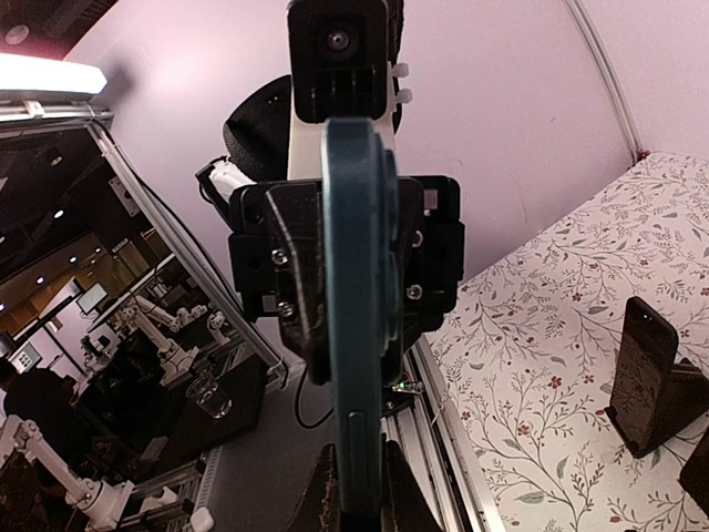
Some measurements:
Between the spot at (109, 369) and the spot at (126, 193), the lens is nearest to the spot at (126, 193).
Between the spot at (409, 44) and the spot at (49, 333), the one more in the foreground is the spot at (409, 44).
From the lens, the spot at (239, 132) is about 212 mm away.
